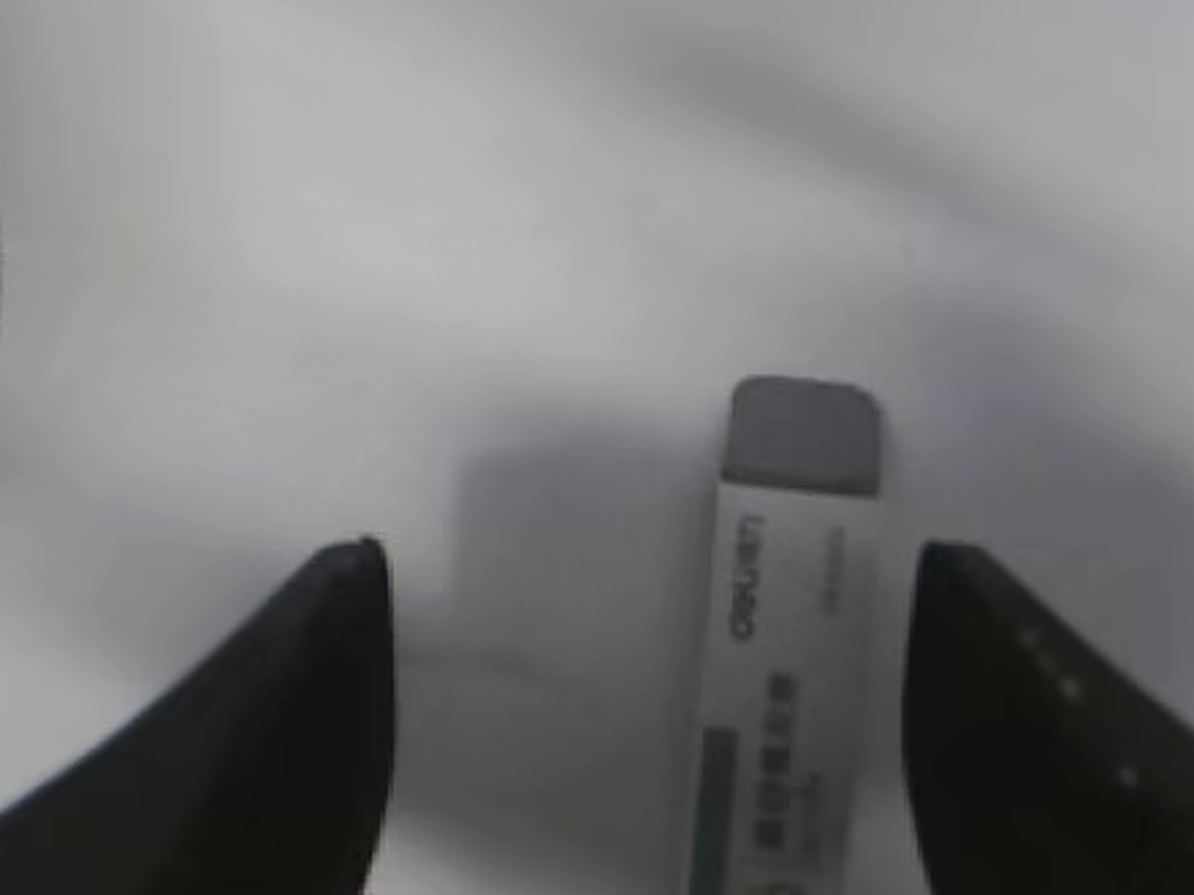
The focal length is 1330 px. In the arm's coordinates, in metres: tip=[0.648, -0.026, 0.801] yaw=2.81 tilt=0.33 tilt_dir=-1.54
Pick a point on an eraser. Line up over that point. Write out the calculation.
Eraser: at (793, 684)
Spot straight below the gripper: (661, 577)
Offset right in the picture ≈ 0.013 m
Offset up in the picture ≈ -0.008 m
Picture right, in the arm's axes = (cos(yaw), sin(yaw)) = (cos(2.81), sin(2.81)) = (-0.946, 0.326)
Picture up, in the arm's axes = (-sin(yaw), cos(yaw)) = (-0.326, -0.946)
Move = offset right × picture right + offset up × picture up = 0.013 × (-0.946, 0.326) + (-0.008) × (-0.326, -0.946) = (-0.010, 0.012) m
Goal = tip + move = (0.648, -0.026) + (-0.010, 0.012) = (0.638, -0.014) m
Distance to move = √((-0.010)² + 0.012²) = 0.016 m
Lined up already (within 0.02 m)? 0.016 < 0.02, so yes
